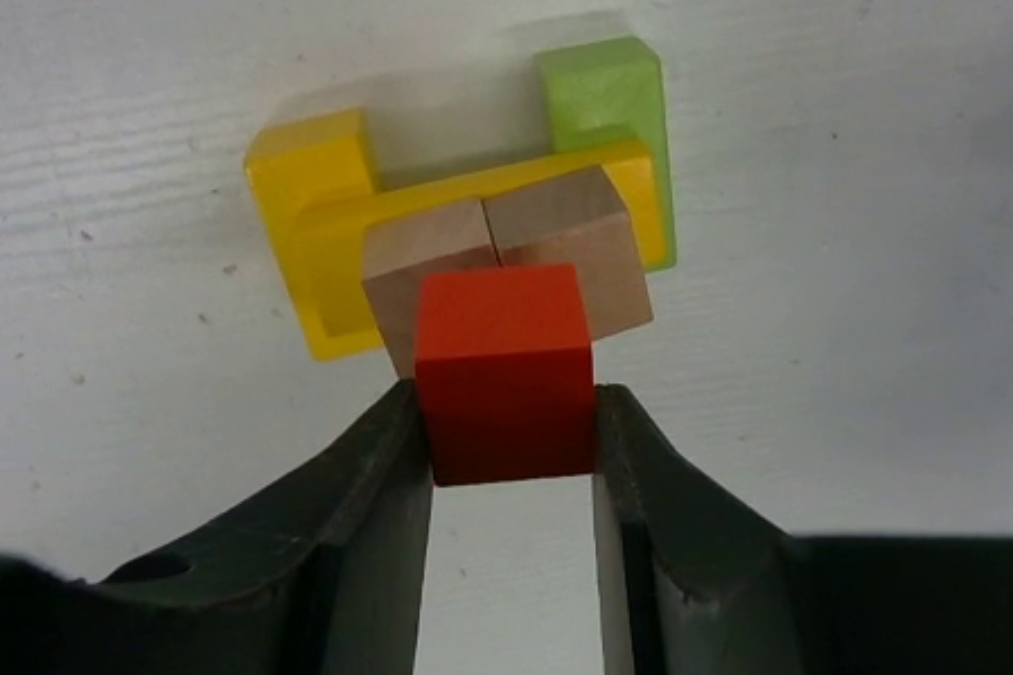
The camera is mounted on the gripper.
Prompt: Can you tell me if the red block at column 501, row 342 is too wide for a gripper that opens to 6 cm?
A) Yes
B) No
Response: B

Prompt: The green block at column 601, row 86 remains still. In the picture, must the red block at column 501, row 342 travel down or up to get to it?
A) down
B) up
Response: B

Prompt: In the image, should the green block at column 601, row 86 move up or down to reach the brown block at column 571, row 217?
A) down
B) up
Response: A

